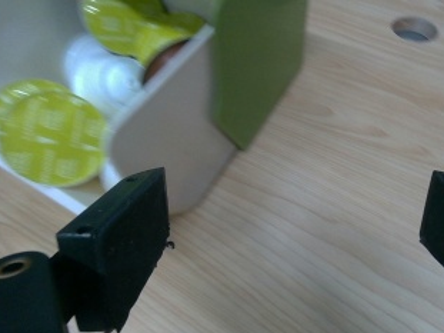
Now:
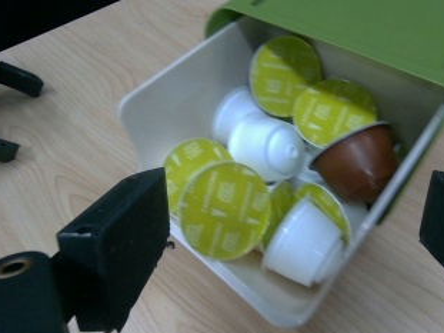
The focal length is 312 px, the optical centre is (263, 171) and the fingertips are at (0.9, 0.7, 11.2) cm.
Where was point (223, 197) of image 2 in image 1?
[50, 124]
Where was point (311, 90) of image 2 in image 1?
[152, 26]
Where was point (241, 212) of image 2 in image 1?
[74, 139]
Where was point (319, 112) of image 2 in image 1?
[158, 44]
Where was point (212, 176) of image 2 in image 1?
[31, 104]
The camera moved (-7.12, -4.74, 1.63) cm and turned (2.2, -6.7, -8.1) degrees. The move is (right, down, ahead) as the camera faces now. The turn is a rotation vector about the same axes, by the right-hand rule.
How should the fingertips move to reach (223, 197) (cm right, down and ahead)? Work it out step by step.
Match in image 1: (50, 124)
Lens distortion: small
Corrected for the turn = (50, 124) rotated by (-2.2, 6.7, 8.1) degrees = (108, 114)
Disparity in x = 108 - 223 = -115 px
Pixels from centre = 108 - 263 = -155 px
Depth = (focal length · move right - pixels from centre · move ahead) / disparity = (312 · (-7.12) - (-155) · 1.63) / (-115) = (-2221.44 - (-252.65)) / (-115) = -1968.79 / (-115) = 17.1 cm
Right of the camera = (x - centre x) · depth / focal length = (223 - 263) · 17.1 / 312 = -2.2 cm
Down from the camera = (y - centre y) · depth / focal length = (197 - 171) · 17.1 / 312 = 1.4 cm
From the fingertips = (right, down, depth) - fingertips = (-2.2, 1.4, 17.1) - (0.9, 0.7, 11.2) = (-3.1, 0.7, 5.9) cm
Between the fingers? no
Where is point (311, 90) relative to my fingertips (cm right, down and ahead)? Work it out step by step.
Match in image 1: (152, 26)
Lens distortion: small
Corrected for the turn = (152, 26) rotated by (-2.2, 6.7, 8.1) degrees = (212, 33)
Disparity in x = 212 - 311 = -99 px
Pixels from centre = 212 - 263 = -51 px
Depth = (focal length · move right - pixels from centre · move ahead) / disparity = (312 · (-7.12) - (-51) · 1.63) / (-99) = (-2221.44 - (-83.13)) / (-99) = -2138.31 / (-99) = 21.6 cm
Right of the camera = (x - centre x) · depth / focal length = (311 - 263) · 21.6 / 312 = 3.3 cm
Down from the camera = (y - centre y) · depth / focal length = (90 - 171) · 21.6 / 312 = -5.6 cm
From the fingertips = (right, down, depth) - fingertips = (3.3, -5.6, 21.6) - (0.9, 0.7, 11.2) = (2.4, -6.3, 10.4) cm
Between the fingers? no
